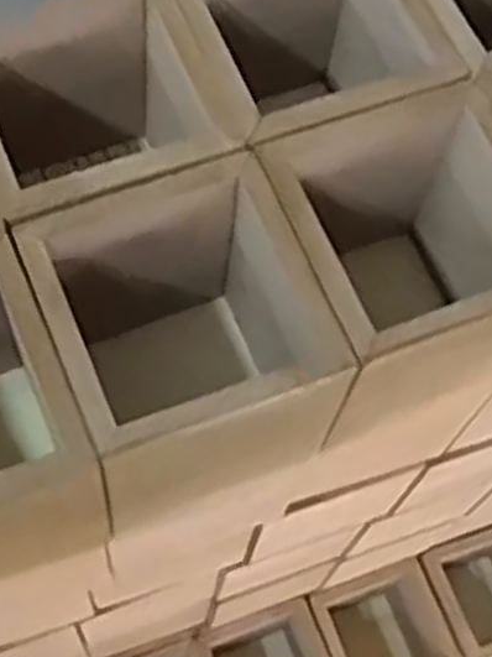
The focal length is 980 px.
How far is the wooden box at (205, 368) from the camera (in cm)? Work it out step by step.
Edges: (149, 183), (256, 508)
Actual size ≈ 12.5 cm
Size in pixels = √((256 - 149)² + (508 - 183)²) = 342 px
Depth = focal length × actual size / size in pixels = 980 × 12.5 / 342 = 35.8 cm
